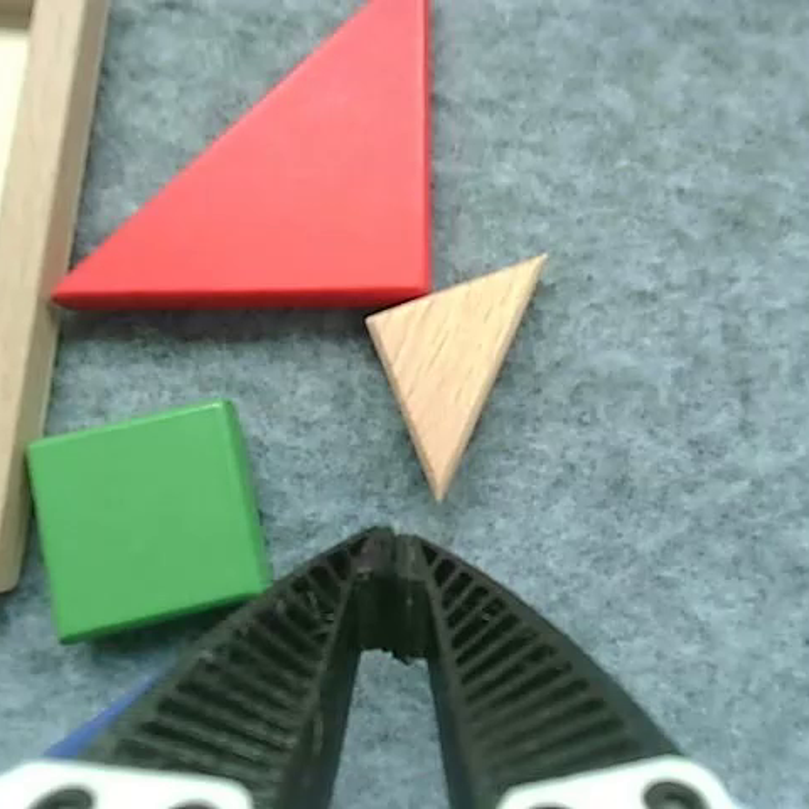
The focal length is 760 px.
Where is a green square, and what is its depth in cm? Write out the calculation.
Location: (145, 501)
Edge pixels: (43, 543), (254, 498)
Size in pixels = sqrt((254 - 43)^2 + (543 - 498)^2) = 216 px
True size ≈ 3.5 cm
Depth = focal length * true size / size in pixels = 760 * 3.5 / 216 = 12.3 cm
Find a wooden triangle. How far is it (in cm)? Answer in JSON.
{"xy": [445, 341], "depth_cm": 13.1}
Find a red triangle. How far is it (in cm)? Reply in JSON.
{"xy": [302, 209], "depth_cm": 13.7}
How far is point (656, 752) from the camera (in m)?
0.079
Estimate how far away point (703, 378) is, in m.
0.142
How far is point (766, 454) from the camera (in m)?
0.139
